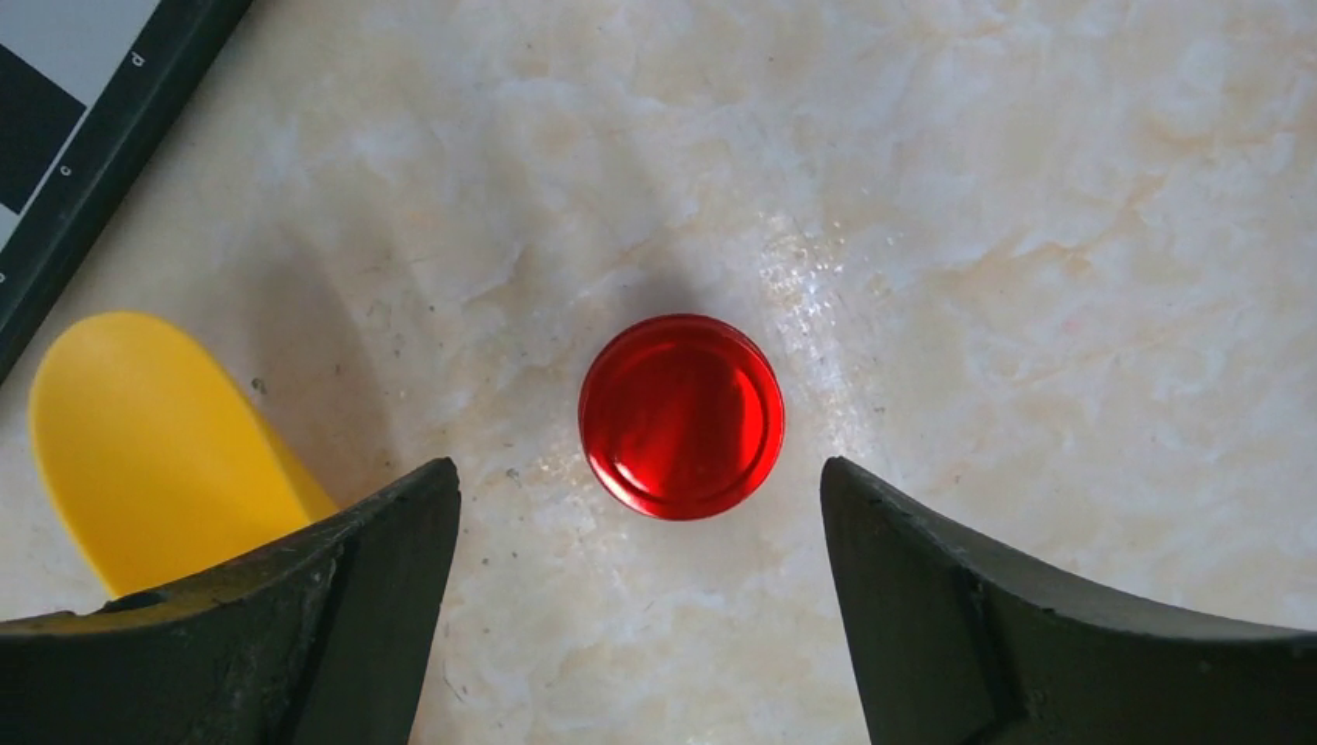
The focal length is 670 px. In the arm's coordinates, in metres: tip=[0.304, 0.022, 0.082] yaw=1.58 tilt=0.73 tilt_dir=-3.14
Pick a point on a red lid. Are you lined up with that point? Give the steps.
Red lid: at (684, 419)
Going straight down, the gripper lands at: (643, 418)
Offset right in the image ≈ 0.012 m
Offset up in the image ≈ 0.000 m
Image right, in the arm's axes = (cos(yaw), sin(yaw)) = (cos(1.58), sin(1.58)) = (-0.009, 1.000)
Image up, in the arm's axes = (-sin(yaw), cos(yaw)) = (-1.000, -0.009)
Move = offset right × image right + offset up × image up = 0.012 × (-0.009, 1.000) + 0.000 × (-1.000, -0.009) = (0.000, 0.012) m
New position = tip + move = (0.304, 0.022) + (0.000, 0.012) = (0.304, 0.034) m
Distance to move = √(0.000² + 0.012²) = 0.012 m
Lined up (within 0.02 m)? 0.012 < 0.02, so yes
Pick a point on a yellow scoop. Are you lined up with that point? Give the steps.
Yellow scoop: at (180, 488)
Going straight down, the gripper lands at: (643, 418)
Offset right in the image ≈ -0.121 m
Offset up in the image ≈ -0.013 m
Image right, in the arm's axes = (cos(yaw), sin(yaw)) = (cos(1.58), sin(1.58)) = (-0.009, 1.000)
Image up, in the arm's axes = (-sin(yaw), cos(yaw)) = (-1.000, -0.009)
Move = offset right × image right + offset up × image up = -0.121 × (-0.009, 1.000) + (-0.013) × (-1.000, -0.009) = (0.014, -0.121) m
New position = tip + move = (0.304, 0.022) + (0.014, -0.121) = (0.318, -0.099) m
Distance to move = √(0.014² + (-0.121)²) = 0.122 m
Lined up (within 0.02 m)? 0.122 ≥ 0.02, so no
